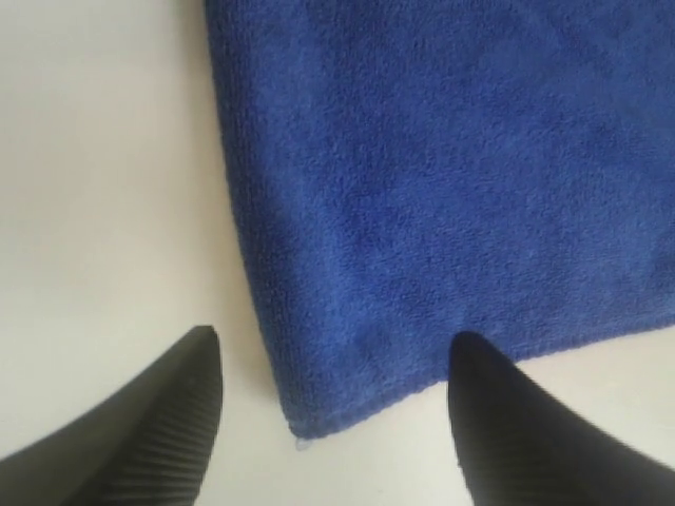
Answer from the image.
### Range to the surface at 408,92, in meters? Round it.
0.17 m

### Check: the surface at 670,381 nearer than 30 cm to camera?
Yep

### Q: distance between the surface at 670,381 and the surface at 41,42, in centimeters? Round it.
25 cm

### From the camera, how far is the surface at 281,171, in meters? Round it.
0.15 m

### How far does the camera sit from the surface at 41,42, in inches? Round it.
5 in

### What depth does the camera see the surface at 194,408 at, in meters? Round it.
0.10 m

